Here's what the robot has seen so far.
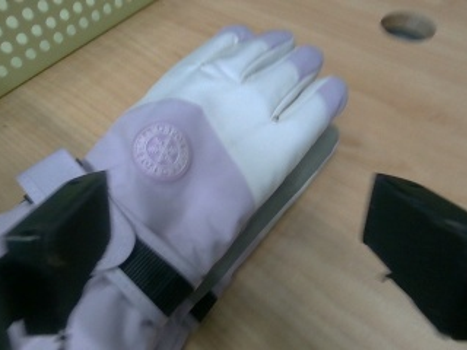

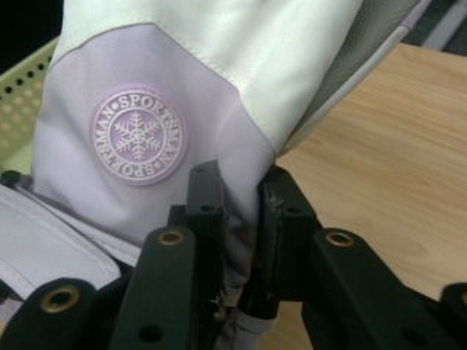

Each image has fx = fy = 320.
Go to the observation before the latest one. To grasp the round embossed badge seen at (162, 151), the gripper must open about 3 cm.
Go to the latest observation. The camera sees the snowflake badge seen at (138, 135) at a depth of 10 cm.
